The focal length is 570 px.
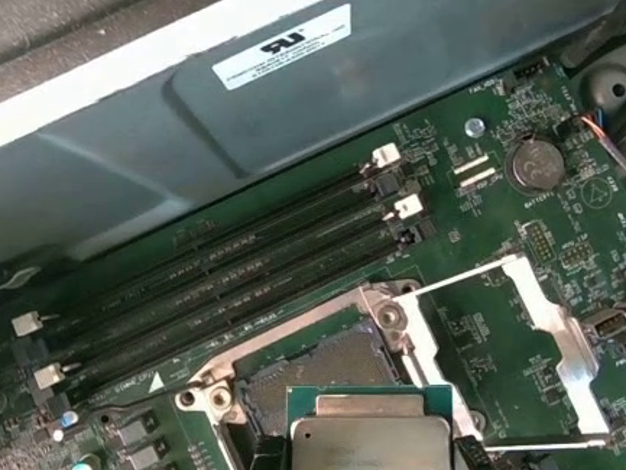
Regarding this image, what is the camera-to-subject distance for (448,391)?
15.2 centimetres

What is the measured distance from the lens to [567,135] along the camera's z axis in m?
0.220

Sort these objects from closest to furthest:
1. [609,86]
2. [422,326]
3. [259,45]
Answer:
[259,45]
[422,326]
[609,86]

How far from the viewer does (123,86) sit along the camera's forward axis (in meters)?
0.077

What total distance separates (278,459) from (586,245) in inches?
5.96

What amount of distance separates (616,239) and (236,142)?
155 millimetres

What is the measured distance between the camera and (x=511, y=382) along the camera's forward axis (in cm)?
21.8

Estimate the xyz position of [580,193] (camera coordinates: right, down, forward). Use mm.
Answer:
(106, -17, 222)

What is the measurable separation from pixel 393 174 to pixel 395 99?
3.1cm

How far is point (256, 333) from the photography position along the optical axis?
221 millimetres

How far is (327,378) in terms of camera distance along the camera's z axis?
8.52 inches

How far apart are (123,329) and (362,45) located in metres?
0.145

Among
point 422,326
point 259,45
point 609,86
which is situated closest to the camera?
point 259,45

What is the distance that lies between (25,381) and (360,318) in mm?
130

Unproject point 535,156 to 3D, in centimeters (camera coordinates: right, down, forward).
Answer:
(8.6, -3.0, 21.6)

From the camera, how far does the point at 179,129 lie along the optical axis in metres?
0.135

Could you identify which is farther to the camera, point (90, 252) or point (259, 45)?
point (90, 252)

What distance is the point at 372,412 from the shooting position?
148 millimetres

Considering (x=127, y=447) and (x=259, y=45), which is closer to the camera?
(x=259, y=45)

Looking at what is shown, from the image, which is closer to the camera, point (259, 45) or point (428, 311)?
point (259, 45)

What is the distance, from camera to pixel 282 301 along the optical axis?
218 millimetres

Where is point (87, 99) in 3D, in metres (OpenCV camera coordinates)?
(-0.030, -0.018, 0.077)

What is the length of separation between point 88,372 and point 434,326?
13.2 cm
